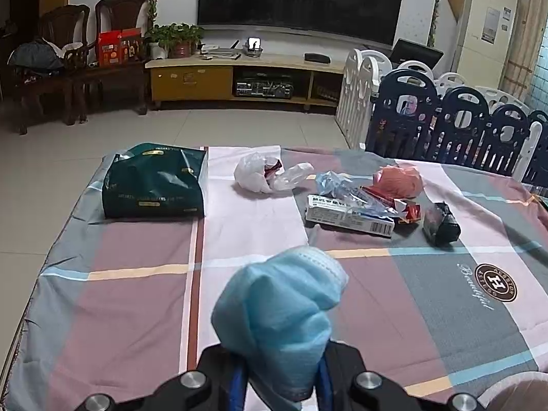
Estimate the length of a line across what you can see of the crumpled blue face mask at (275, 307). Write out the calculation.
Actual size ≈ 4.7 cm
Opposite edges: (251, 385), (295, 247)
Apparent size = √((295 - 251)² + (385 - 247)²) = 145 px
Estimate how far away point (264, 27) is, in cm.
215.8
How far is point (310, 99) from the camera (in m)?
2.257
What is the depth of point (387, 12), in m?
2.070
